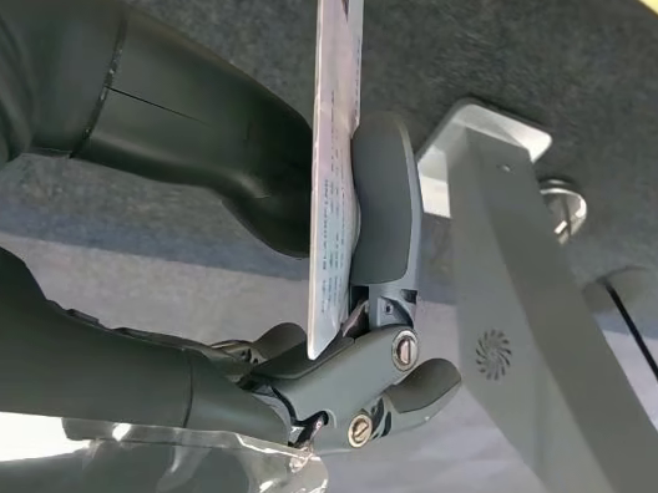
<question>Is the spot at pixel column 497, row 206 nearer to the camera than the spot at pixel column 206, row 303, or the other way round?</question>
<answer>The spot at pixel column 497, row 206</answer>
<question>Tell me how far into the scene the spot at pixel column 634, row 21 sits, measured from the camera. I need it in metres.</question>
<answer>Around 1.08 m</answer>
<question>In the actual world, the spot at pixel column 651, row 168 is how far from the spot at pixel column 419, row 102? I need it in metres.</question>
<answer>Around 0.77 m</answer>
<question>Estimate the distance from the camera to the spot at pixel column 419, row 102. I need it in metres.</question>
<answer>Around 1.16 m</answer>
